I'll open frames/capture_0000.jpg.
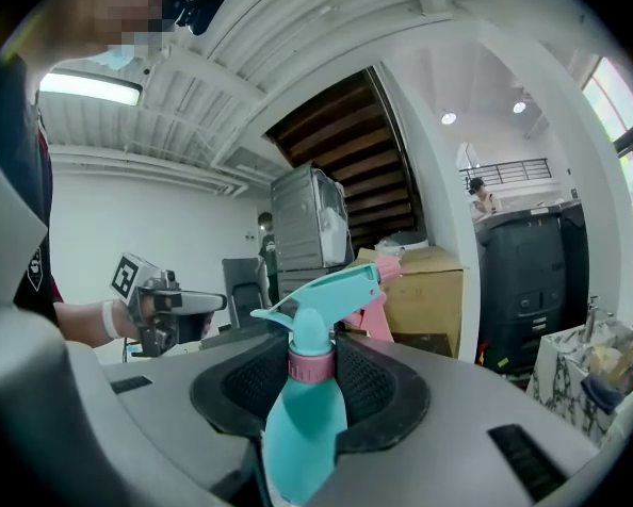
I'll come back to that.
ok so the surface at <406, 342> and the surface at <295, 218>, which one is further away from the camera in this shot the surface at <295, 218>
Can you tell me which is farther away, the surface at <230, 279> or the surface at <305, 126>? the surface at <230, 279>
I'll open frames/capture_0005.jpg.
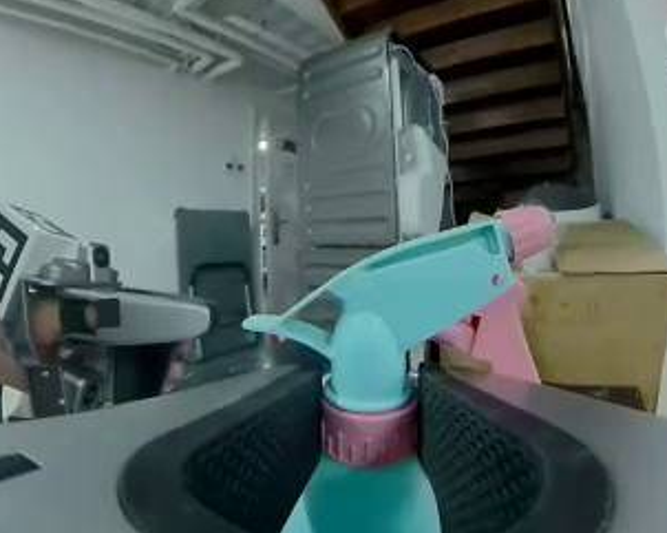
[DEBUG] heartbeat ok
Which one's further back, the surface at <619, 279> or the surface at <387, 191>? the surface at <387, 191>
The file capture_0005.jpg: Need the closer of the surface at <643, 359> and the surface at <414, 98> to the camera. the surface at <643, 359>
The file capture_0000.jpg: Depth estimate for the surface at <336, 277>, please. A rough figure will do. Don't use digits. eleven centimetres
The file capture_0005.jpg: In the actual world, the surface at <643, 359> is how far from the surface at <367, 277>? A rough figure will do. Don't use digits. seventy-nine centimetres
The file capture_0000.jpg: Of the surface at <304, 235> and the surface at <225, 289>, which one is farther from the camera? the surface at <225, 289>
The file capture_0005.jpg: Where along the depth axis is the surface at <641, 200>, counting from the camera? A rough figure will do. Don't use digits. eighty centimetres
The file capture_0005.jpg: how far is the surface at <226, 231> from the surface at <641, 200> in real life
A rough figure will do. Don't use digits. two hundred forty-five centimetres
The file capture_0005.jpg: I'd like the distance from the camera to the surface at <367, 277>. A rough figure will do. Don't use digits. ten centimetres
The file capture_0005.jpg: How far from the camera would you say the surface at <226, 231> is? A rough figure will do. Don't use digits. two hundred forty-seven centimetres
